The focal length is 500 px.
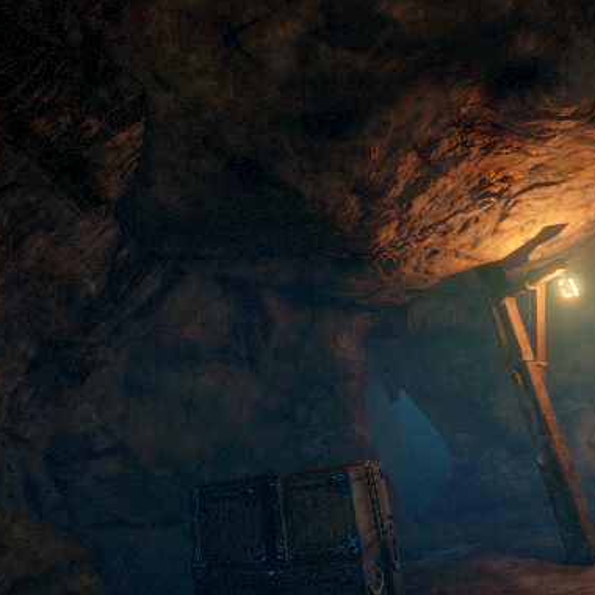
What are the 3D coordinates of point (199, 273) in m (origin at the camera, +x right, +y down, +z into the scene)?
(-1.81, -0.49, 9.17)

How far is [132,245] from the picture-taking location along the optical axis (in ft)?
22.8

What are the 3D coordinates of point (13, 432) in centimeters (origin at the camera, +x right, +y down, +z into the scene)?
(-369, 170, 670)

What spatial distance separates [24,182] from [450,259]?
6.84 meters

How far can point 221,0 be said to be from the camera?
3630 mm

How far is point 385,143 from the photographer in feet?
18.0

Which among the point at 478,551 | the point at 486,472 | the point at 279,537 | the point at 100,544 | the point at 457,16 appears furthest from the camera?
the point at 486,472

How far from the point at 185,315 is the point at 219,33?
6223 millimetres

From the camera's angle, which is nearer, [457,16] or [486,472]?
[457,16]

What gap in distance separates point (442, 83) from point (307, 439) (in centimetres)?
861

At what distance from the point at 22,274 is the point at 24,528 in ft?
8.73

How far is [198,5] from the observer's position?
3633mm

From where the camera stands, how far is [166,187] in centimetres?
610

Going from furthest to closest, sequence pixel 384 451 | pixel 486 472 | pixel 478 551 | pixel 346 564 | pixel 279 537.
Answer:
pixel 384 451
pixel 486 472
pixel 478 551
pixel 279 537
pixel 346 564

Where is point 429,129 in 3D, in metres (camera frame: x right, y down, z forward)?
(1.48, -1.90, 5.45)

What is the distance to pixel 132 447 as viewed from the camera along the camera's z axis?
8.57 metres

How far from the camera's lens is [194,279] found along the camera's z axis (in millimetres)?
9202

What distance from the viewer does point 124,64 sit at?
4074 mm

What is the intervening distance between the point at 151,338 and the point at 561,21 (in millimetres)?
7786

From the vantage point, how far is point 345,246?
23.6 ft

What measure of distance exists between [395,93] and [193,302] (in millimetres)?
5791

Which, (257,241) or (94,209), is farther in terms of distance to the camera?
(257,241)

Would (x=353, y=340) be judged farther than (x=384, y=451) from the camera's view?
No
